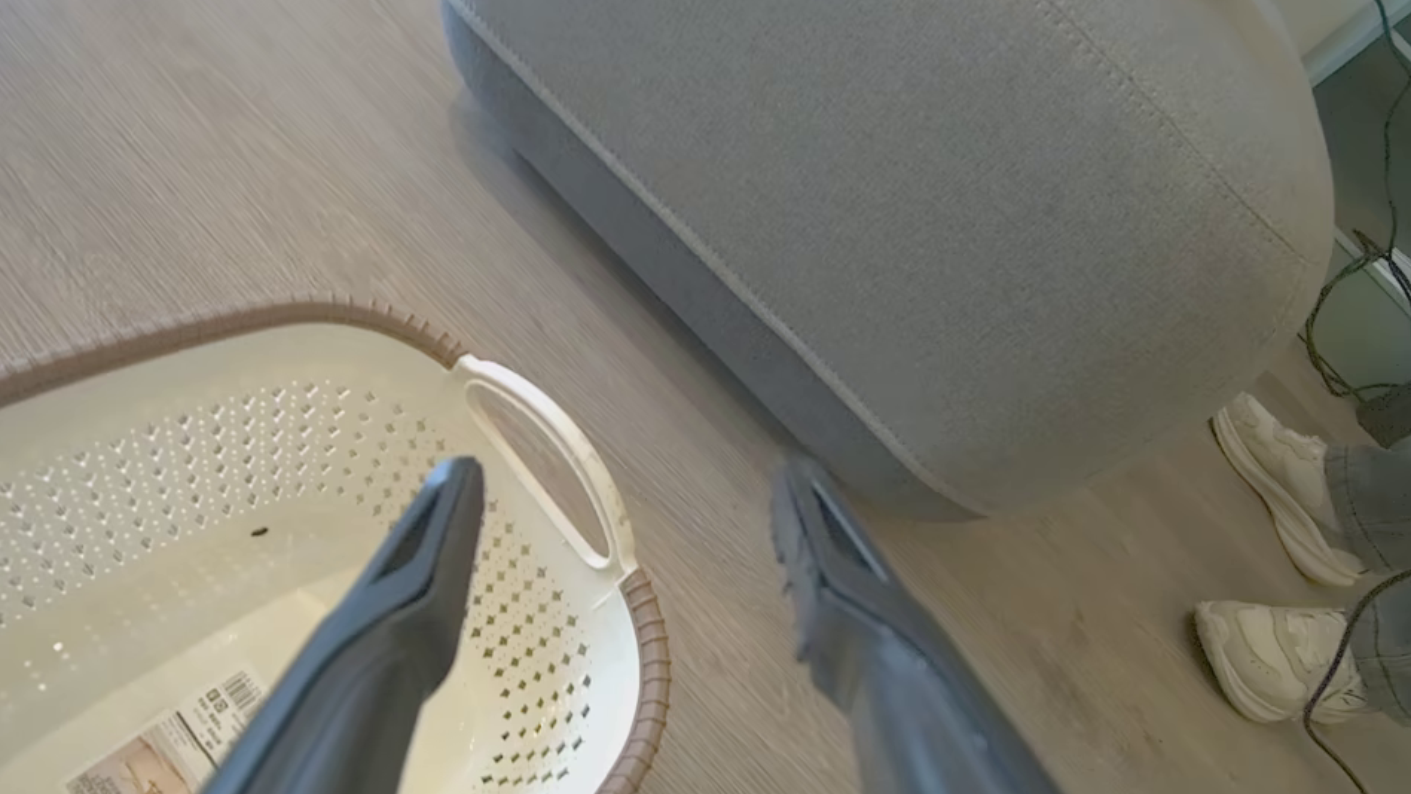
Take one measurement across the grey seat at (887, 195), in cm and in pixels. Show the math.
Actual span: about 45.4 cm
Edge pixels: (559, 195), (1331, 195)
Span in the image = 1331 - 559 = 772 px
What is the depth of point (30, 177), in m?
0.421
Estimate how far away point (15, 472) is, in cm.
25.1
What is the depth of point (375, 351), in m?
0.306
